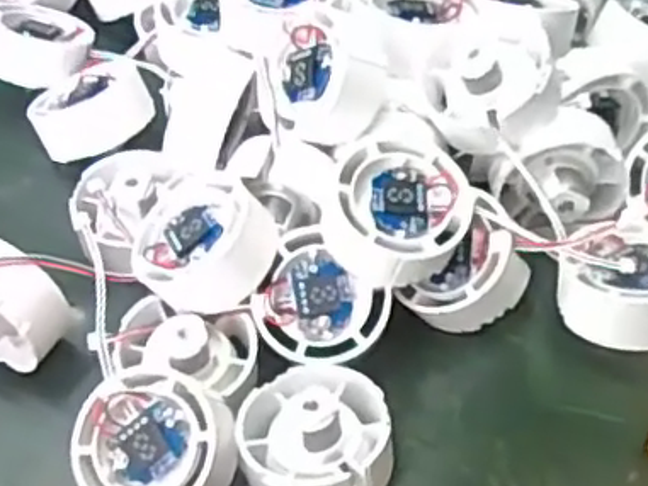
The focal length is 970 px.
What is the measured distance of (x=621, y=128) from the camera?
16.76 inches

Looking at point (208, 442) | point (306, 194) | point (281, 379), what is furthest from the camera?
point (306, 194)

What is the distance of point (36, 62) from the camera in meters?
0.471

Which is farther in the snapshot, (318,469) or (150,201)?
(150,201)

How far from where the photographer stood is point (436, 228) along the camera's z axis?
0.367 metres

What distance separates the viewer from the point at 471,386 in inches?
14.97

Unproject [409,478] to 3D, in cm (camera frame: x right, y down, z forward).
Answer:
(3.1, 8.6, 35.3)

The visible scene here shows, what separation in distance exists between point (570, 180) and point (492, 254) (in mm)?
53

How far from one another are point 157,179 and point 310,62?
0.084 metres

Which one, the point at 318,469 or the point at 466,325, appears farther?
the point at 466,325

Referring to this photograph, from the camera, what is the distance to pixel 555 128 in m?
0.395

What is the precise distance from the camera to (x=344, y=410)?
35.1 centimetres

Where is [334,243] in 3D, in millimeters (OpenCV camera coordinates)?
(4, 0, 381)

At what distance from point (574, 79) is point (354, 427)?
6.83 inches

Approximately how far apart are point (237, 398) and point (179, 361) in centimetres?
2.6

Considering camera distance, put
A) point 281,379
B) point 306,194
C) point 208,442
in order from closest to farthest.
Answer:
1. point 208,442
2. point 281,379
3. point 306,194

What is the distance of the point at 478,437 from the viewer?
367 millimetres

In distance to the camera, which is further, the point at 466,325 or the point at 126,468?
the point at 466,325

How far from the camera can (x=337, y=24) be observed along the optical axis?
380 mm

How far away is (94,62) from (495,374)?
0.247 m

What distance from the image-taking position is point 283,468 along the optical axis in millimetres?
342

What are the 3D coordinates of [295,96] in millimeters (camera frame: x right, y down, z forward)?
(-12, -60, 399)

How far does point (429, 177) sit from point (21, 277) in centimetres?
16.0
